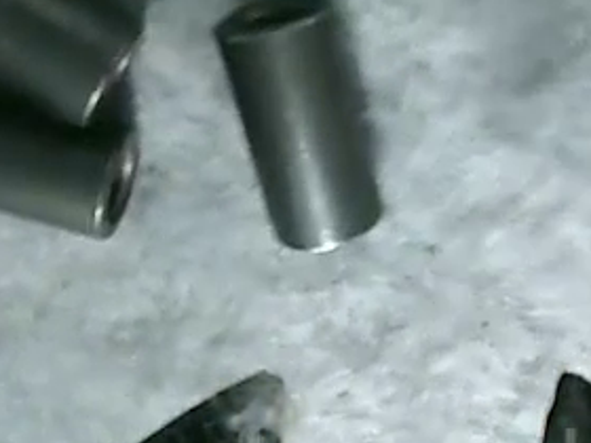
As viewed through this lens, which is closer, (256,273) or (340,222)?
(340,222)

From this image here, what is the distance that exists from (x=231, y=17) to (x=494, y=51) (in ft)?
0.128

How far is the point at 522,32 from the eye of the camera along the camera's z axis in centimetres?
13.7

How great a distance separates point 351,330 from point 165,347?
0.110 ft

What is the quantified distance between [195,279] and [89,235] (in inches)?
0.91

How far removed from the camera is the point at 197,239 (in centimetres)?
16.0

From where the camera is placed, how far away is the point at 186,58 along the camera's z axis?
14.6cm

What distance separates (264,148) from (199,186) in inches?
0.90

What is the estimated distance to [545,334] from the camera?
16.0 centimetres

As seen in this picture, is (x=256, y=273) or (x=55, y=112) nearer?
(x=55, y=112)

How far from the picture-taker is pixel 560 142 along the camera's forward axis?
0.144 meters

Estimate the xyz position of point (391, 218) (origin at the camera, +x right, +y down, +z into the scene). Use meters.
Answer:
(0.016, -0.001, 0.154)

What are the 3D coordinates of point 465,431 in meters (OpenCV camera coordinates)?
(0.031, 0.038, 0.172)

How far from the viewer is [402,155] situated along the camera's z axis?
14.8cm

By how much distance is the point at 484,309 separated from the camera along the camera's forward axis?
159mm

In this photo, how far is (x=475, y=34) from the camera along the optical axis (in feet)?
0.454

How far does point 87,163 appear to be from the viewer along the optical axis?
0.141 meters

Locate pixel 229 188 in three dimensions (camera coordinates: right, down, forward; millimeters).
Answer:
(-11, -5, 155)

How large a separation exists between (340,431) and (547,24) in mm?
83

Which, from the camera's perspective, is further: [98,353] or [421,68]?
[98,353]

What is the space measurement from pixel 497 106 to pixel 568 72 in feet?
0.038
